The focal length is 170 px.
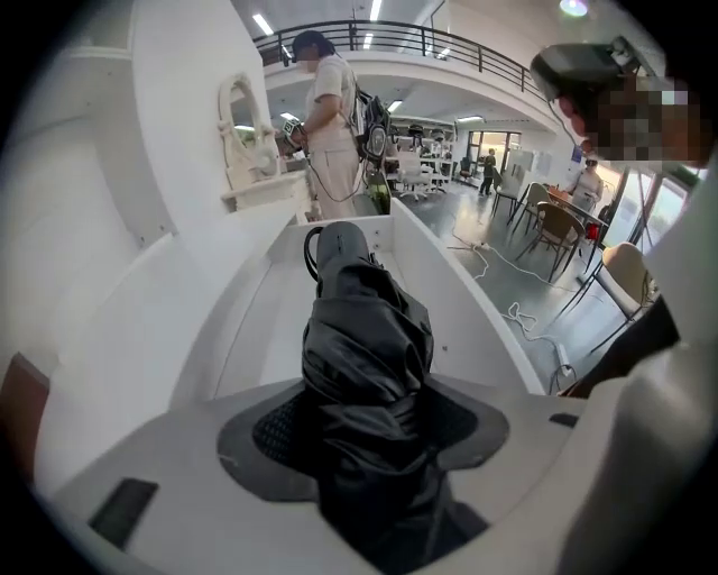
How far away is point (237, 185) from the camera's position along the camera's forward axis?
800 millimetres

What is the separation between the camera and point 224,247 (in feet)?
0.639

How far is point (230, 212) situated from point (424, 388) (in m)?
1.209

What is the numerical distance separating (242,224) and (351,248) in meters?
0.267

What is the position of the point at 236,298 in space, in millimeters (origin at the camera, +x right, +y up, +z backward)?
(-112, -9, -128)

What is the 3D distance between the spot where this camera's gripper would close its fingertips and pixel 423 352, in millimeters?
39

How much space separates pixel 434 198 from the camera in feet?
9.941

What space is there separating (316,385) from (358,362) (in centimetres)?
2.8

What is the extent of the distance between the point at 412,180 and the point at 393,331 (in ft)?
11.398

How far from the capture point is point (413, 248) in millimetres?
240

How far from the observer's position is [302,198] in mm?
917

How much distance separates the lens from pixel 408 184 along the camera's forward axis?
9.427ft

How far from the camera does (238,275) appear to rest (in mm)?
143

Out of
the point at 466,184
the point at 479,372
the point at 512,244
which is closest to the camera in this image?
the point at 479,372

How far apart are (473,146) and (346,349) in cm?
566.7

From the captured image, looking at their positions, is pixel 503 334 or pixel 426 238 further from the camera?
pixel 426 238

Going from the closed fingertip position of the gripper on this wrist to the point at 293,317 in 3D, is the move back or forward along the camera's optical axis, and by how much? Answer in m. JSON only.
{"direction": "forward", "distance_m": 0.148}

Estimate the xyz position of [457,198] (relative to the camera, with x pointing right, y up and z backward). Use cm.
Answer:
(198.9, 191.4, -305.5)

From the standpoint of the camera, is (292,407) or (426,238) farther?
(426,238)

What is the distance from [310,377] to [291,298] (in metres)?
0.230

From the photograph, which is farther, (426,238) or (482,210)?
(482,210)

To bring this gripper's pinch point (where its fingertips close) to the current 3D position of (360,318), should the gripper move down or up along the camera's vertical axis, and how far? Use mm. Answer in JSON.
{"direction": "up", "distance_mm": 38}

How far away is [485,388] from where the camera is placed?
72mm

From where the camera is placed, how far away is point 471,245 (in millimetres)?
1714

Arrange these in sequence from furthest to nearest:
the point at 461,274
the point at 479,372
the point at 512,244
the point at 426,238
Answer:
the point at 512,244 → the point at 426,238 → the point at 461,274 → the point at 479,372

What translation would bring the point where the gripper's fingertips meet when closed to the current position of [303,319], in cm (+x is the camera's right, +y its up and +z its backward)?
(-10.1, 0.5, -14.3)

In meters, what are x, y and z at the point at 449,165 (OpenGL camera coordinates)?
(1.954, 2.793, -3.086)
